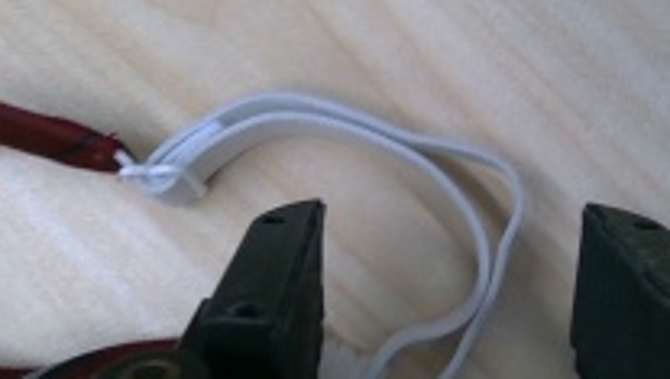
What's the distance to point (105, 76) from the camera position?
Somewhere near 13.3 cm.

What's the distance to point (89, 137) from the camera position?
Somewhere near 12.9 cm.

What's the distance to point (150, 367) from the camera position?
Somewhere near 7.1 cm.

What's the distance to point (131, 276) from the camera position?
Somewhere near 12.9 cm.

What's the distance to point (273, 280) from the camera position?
Somewhere near 7.8 cm.

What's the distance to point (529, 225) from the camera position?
Somewhere near 11.9 cm.

